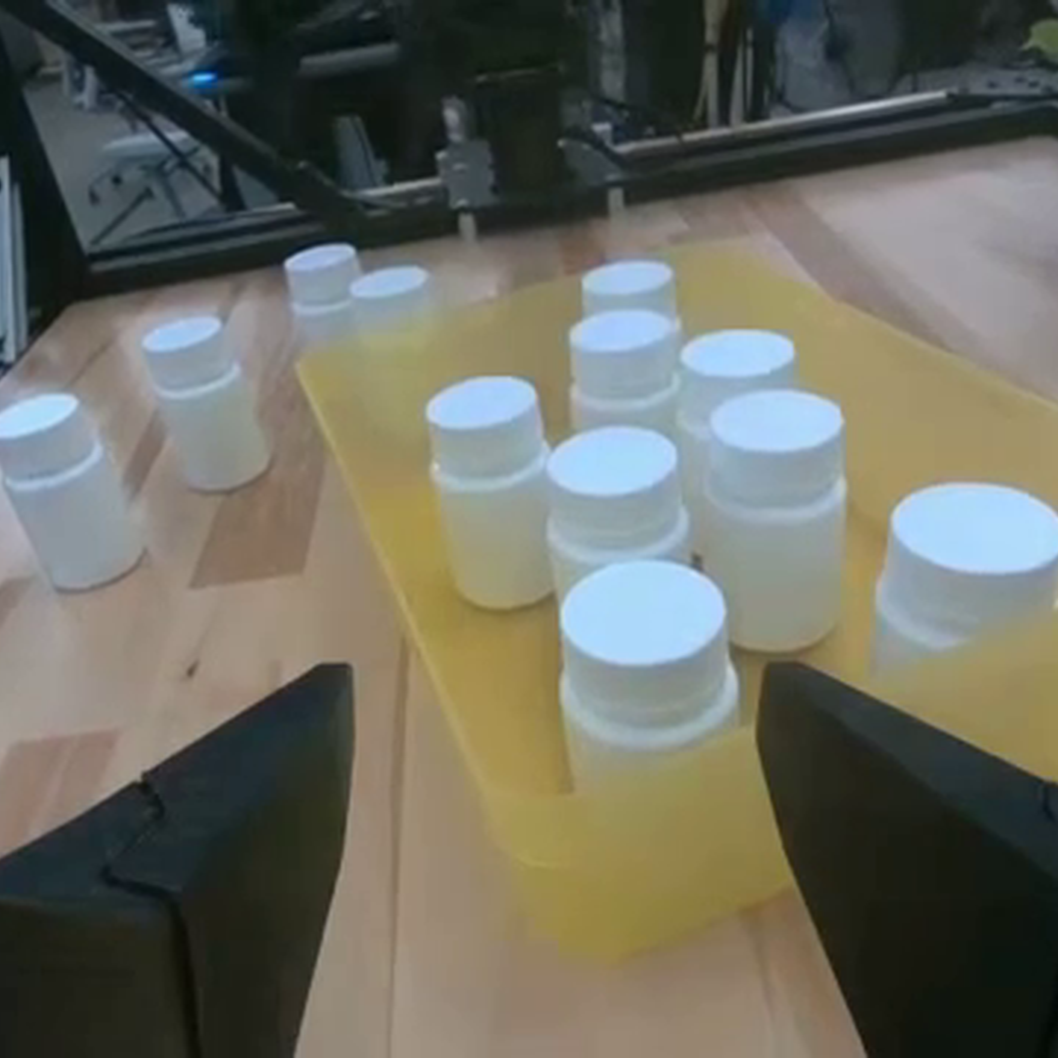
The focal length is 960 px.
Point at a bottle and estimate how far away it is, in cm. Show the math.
Pixel: (774, 468)
Edge pixels: (703, 521), (844, 521)
Size in pixels = 844 - 703 = 141 px
True size ~ 3.9 cm
Depth = focal length * true size / size in pixels = 960 * 3.9 / 141 = 26.6 cm
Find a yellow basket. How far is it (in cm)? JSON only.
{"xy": [645, 853], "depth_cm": 19.5}
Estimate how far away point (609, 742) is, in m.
0.204
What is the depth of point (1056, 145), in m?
0.651
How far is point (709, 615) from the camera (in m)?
0.202
